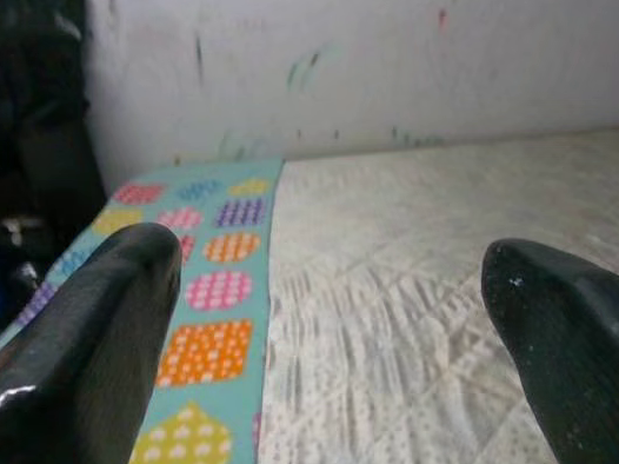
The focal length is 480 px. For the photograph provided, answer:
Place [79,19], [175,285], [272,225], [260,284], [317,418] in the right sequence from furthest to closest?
[79,19] → [272,225] → [260,284] → [317,418] → [175,285]

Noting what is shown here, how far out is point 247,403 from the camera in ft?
2.009

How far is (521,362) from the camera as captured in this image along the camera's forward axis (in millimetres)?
88

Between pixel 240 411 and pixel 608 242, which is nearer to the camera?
pixel 240 411

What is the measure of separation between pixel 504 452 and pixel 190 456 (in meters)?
0.347

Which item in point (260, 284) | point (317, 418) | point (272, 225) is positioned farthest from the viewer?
point (272, 225)

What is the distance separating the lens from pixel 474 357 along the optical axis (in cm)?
64.9

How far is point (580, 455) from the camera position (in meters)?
0.072

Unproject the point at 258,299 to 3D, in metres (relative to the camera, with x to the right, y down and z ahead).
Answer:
(-0.086, 0.115, 0.815)

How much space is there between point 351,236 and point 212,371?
1.413 feet

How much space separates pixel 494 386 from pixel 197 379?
15.33 inches

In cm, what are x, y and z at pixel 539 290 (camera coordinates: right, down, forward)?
(3.8, 1.0, 8.0)

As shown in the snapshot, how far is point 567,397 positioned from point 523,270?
0.022 meters

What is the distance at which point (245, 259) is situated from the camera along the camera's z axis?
3.085 feet

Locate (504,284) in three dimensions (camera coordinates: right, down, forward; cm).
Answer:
(3.7, 1.0, 9.2)

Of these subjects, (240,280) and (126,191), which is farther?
(126,191)

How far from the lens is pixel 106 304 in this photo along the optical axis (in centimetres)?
6.9

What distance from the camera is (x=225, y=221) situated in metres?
1.092

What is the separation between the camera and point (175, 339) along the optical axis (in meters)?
0.737

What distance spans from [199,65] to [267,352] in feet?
3.178

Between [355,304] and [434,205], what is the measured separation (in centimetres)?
40.7

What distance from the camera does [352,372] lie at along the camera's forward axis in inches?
25.26

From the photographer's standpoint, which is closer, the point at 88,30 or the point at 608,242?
the point at 608,242
